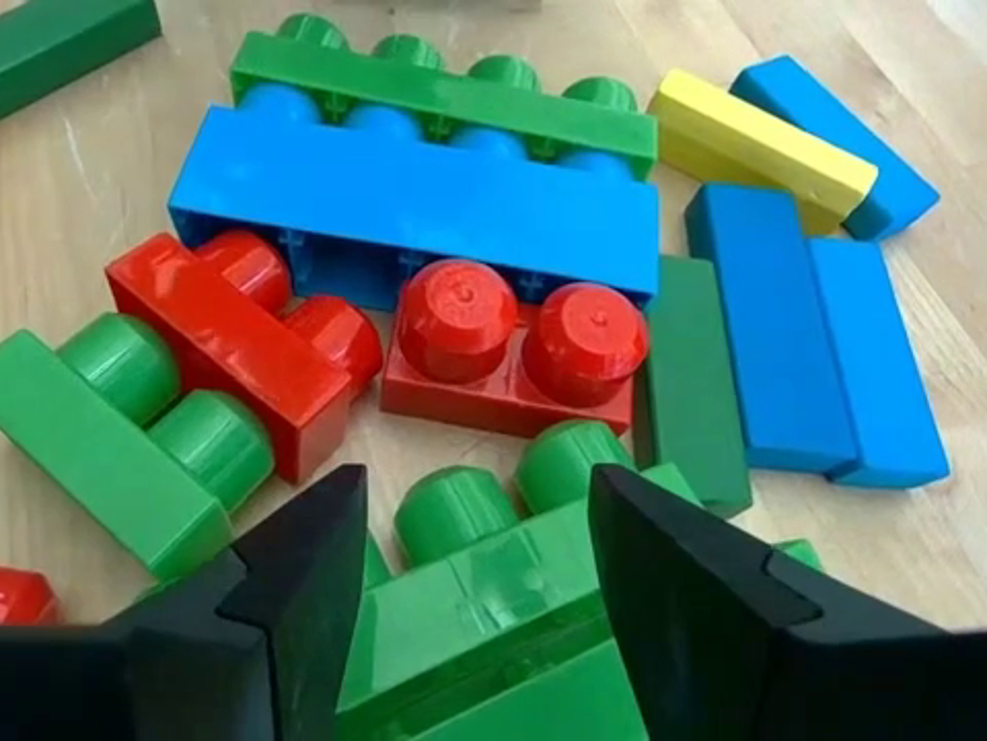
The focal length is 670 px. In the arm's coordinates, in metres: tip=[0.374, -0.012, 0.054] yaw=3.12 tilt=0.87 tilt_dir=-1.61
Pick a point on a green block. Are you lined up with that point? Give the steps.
Green block: at (21, 54)
Spot straight below the gripper: (465, 543)
Offset right in the picture: about -0.136 m
Offset up in the picture: about 0.154 m
Picture right, in the arm's axes = (cos(yaw), sin(yaw)) = (cos(3.12), sin(3.12)) = (-1.000, 0.022)
Picture up, in the arm's axes = (-sin(yaw), cos(yaw)) = (-0.022, -1.000)
Move = offset right * picture right + offset up * picture up = -0.136 * (-1.000, 0.022) + 0.154 * (-0.022, -1.000) = (0.133, -0.157) m
New position = tip + move = (0.374, -0.012) + (0.133, -0.157) = (0.507, -0.169) m
Distance to move = sqrt(0.133^2 + (-0.157)^2) = 0.206 m
Lined up (within 0.02 m)? 0.206 >= 0.02, so no
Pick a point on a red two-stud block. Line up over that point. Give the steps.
Red two-stud block: at (490, 373)
Spot straight below the gripper: (465, 543)
Offset right in the picture: about 0.008 m
Offset up in the picture: about 0.044 m
Picture right, in the arm's axes = (cos(yaw), sin(yaw)) = (cos(3.12), sin(3.12)) = (-1.000, 0.022)
Picture up, in the arm's axes = (-sin(yaw), cos(yaw)) = (-0.022, -1.000)
Move = offset right * picture right + offset up * picture up = 0.008 * (-1.000, 0.022) + 0.044 * (-0.022, -1.000) = (-0.009, -0.044) m
New position = tip + move = (0.374, -0.012) + (-0.009, -0.044) = (0.365, -0.056) m
Distance to move = sqrt((-0.009)^2 + (-0.044)^2) = 0.045 m
Already lined up (within 0.02 m)? 0.045 >= 0.02, so no
